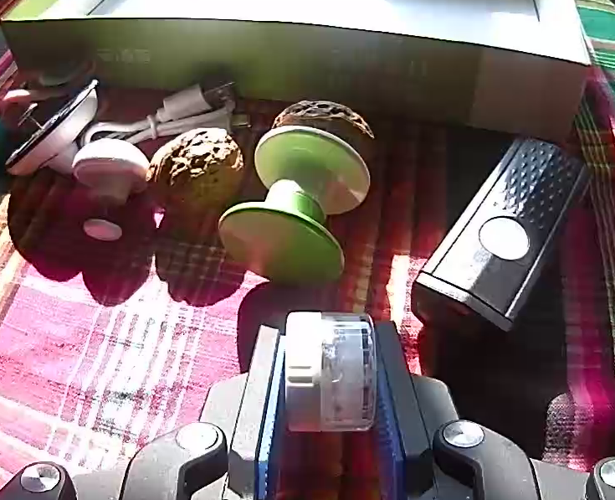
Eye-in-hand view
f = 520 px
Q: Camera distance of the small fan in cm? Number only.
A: Not in the image.
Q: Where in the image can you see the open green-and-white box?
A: [293, 65]
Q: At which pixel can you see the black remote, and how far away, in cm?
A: [502, 224], 12.5 cm
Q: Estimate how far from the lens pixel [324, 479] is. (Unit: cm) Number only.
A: 11.2
